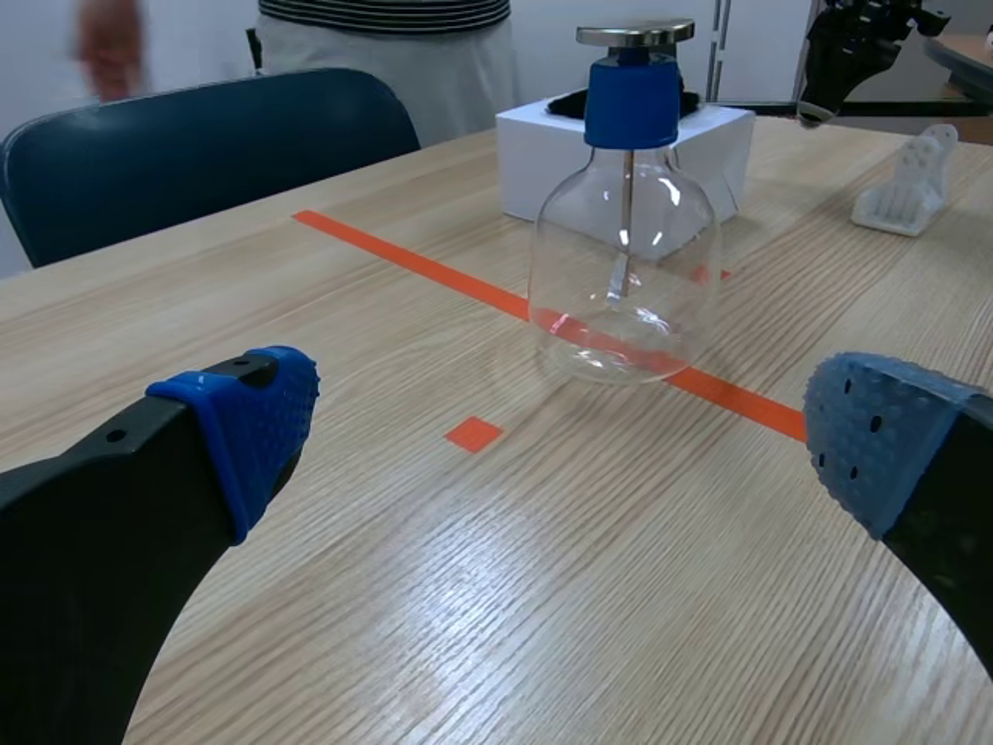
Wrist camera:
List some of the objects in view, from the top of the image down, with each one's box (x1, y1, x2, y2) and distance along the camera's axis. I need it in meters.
1. dark blue chair: [0, 68, 419, 267]; 0.540 m
2. white box: [496, 101, 754, 222]; 0.446 m
3. white plastic bracket: [852, 124, 959, 237]; 0.430 m
4. clear glass bottle: [529, 147, 720, 383]; 0.260 m

